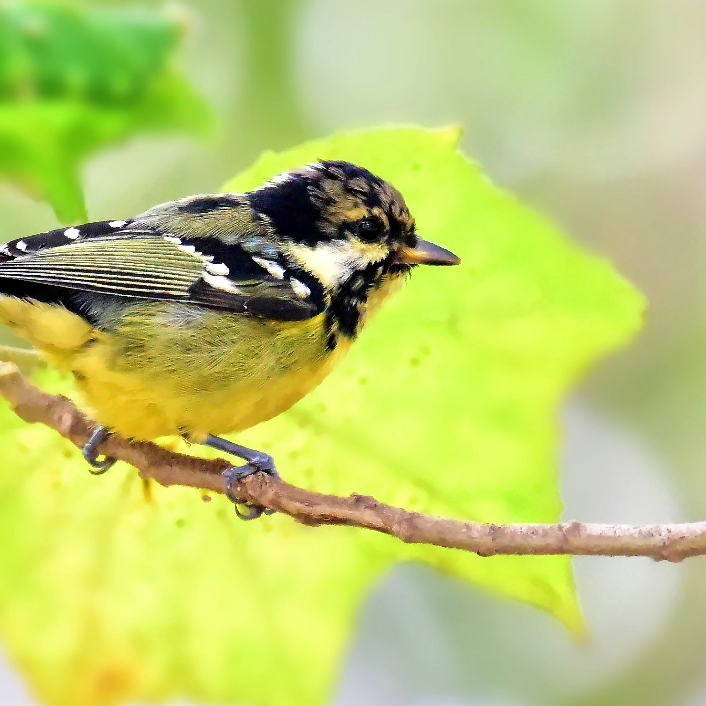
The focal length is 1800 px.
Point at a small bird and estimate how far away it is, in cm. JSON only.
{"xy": [201, 305], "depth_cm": 29.1}
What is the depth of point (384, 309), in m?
0.287
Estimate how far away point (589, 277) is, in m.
0.255
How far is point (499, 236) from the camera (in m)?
0.261
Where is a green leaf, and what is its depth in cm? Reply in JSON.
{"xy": [360, 431], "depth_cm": 27.7}
